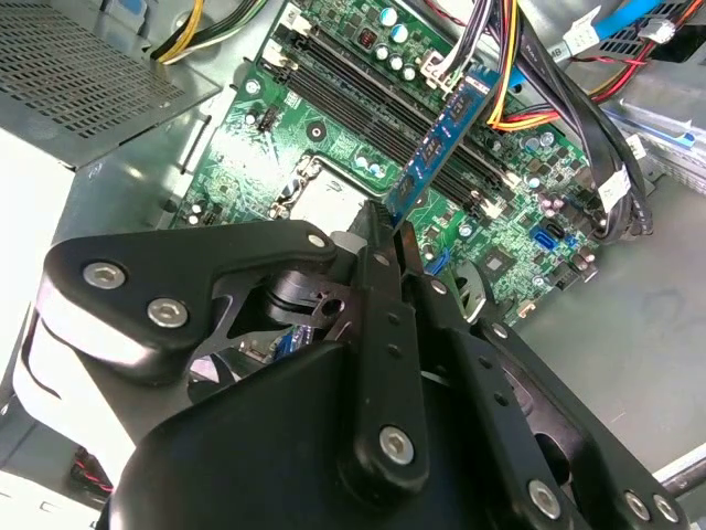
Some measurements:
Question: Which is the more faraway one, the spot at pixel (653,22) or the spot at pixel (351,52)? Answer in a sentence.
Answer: Comparing the spot at pixel (351,52) and the spot at pixel (653,22), the more distant object is the spot at pixel (351,52).

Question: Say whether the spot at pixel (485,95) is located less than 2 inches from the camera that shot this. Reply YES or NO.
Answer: NO

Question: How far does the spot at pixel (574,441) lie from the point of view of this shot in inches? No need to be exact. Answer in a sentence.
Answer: As far as I can tell, the spot at pixel (574,441) is 4 inches from the camera.

